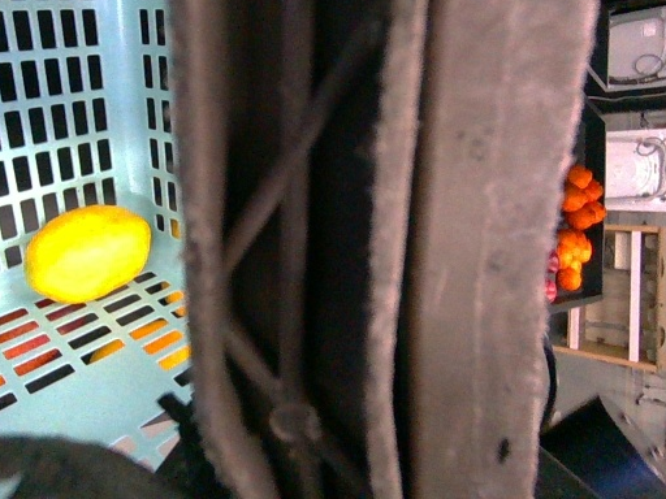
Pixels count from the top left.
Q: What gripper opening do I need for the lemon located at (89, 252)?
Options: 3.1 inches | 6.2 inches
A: 3.1 inches
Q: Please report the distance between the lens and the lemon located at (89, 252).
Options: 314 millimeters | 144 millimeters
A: 314 millimeters
